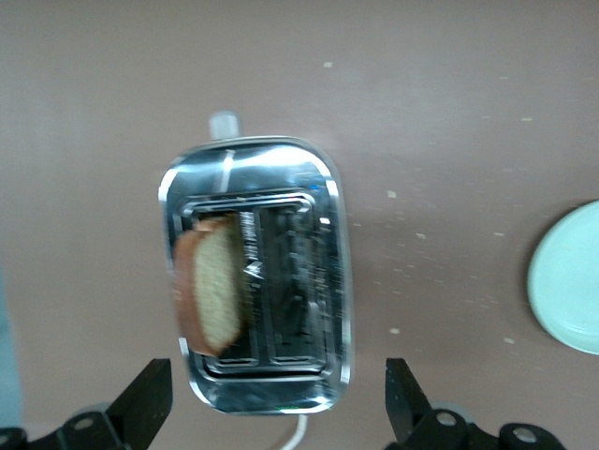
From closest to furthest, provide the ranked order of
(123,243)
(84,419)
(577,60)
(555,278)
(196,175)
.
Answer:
(84,419), (196,175), (577,60), (555,278), (123,243)

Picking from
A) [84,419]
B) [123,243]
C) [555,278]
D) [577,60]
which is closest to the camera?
[84,419]

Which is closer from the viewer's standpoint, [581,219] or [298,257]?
[298,257]

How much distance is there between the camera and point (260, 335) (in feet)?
1.05

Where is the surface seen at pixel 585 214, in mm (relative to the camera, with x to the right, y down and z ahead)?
(343, -18, 436)

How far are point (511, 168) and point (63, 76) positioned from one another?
587 millimetres

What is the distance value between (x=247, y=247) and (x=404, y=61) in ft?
0.99

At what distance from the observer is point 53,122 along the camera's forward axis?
0.49 metres

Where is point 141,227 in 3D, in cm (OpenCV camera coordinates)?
(-22.2, -0.2, 49.9)

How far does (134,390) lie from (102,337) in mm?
490

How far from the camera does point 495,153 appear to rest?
1.449 feet

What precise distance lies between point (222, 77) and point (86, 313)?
1.282 feet

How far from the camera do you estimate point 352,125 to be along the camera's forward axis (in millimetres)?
452

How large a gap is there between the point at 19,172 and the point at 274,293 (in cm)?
43.9

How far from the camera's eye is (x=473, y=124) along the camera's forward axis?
43.8cm

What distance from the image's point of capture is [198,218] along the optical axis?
11.89 inches

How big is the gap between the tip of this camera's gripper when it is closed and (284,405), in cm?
18.7

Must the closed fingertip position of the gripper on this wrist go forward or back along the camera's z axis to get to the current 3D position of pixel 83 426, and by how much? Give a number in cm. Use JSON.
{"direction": "back", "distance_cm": 6.2}

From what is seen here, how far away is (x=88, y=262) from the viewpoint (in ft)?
1.69

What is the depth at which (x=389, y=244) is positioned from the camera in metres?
0.47

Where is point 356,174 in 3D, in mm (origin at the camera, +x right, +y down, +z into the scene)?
(68, -69, 461)

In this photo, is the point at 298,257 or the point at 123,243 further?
the point at 123,243

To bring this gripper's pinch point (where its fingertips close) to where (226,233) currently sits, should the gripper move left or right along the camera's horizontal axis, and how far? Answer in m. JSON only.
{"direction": "left", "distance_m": 0.053}

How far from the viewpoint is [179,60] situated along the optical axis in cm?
45.7

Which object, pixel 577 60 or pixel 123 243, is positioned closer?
pixel 577 60

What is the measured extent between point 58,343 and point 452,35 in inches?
27.12

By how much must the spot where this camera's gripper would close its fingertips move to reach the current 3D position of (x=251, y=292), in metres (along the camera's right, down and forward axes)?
(-0.034, -0.008, 0.150)
